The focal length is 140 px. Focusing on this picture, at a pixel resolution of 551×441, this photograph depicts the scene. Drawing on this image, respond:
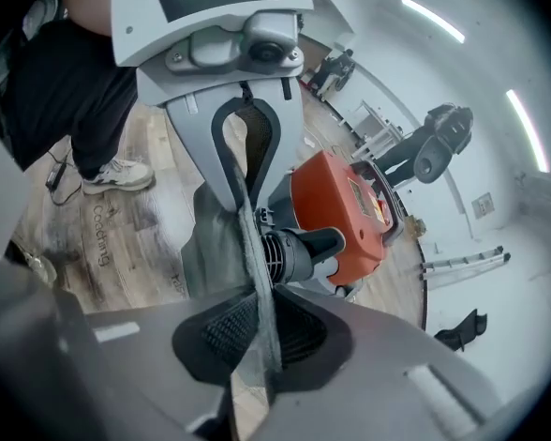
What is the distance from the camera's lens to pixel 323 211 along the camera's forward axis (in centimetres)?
16.3

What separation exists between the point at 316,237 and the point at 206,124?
13.4cm

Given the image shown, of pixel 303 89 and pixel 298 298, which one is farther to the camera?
pixel 303 89

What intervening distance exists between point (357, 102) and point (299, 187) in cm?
414.3

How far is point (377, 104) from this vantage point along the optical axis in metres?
2.28

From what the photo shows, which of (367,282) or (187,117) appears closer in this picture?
(187,117)

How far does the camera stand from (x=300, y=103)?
3.51 inches

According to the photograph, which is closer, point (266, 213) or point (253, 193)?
point (253, 193)

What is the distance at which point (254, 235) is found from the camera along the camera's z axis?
4.79 inches

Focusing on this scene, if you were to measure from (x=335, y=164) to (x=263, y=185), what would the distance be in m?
0.13

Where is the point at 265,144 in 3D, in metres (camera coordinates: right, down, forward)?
(-0.008, -0.062, 0.105)

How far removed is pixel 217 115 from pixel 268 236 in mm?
115

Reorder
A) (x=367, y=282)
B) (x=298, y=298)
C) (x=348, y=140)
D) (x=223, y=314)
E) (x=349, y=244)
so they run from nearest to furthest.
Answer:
(x=223, y=314), (x=298, y=298), (x=349, y=244), (x=367, y=282), (x=348, y=140)

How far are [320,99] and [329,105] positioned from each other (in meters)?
0.28

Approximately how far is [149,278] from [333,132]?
2695 millimetres

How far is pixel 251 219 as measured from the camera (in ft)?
0.38

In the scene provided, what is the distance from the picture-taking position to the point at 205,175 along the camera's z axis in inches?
3.80

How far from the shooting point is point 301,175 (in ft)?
0.66

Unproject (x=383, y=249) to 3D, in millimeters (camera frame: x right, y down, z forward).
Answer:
(165, 44, 185)

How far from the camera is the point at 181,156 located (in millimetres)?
527

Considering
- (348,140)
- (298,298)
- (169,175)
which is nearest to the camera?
(298,298)

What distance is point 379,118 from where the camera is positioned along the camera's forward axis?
207.8 centimetres

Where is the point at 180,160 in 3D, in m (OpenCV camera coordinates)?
(-0.415, -0.261, 0.518)
